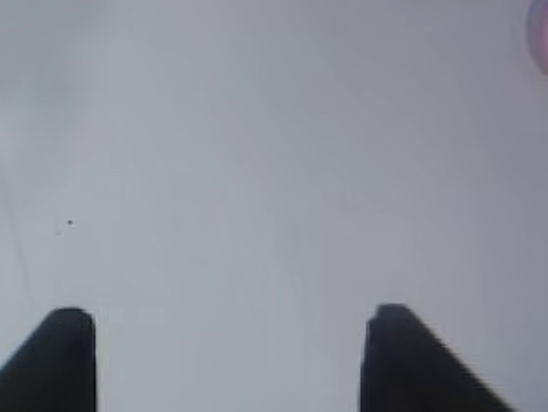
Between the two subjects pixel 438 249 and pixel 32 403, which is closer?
pixel 32 403

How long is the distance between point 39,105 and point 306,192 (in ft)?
0.277

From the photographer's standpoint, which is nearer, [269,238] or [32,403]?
[32,403]

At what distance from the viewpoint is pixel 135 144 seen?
267 mm

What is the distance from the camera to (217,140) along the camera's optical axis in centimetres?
27.1

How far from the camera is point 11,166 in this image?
263 millimetres

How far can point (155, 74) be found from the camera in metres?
0.264

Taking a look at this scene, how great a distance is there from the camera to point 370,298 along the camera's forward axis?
0.288 metres

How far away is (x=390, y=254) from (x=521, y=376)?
59mm

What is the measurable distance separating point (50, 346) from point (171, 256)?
17.1cm

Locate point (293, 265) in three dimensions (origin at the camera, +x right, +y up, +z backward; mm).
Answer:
(6, -18, -282)

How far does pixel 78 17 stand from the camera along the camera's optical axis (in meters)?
0.257

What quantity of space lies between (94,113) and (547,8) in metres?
0.139

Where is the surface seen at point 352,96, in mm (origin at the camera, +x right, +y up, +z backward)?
(24, 33, -275)

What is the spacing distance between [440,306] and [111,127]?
117 mm

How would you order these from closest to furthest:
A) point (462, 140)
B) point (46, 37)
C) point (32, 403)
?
point (32, 403) < point (46, 37) < point (462, 140)

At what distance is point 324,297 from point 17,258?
3.72 inches

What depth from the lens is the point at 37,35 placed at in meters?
0.257

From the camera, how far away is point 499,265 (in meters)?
0.293

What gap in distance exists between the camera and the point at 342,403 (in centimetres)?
29.3

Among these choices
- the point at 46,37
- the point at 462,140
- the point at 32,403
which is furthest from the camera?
the point at 462,140

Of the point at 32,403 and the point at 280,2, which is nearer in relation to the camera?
the point at 32,403

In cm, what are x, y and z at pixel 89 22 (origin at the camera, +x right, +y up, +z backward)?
(-5.4, 5.3, -25.8)
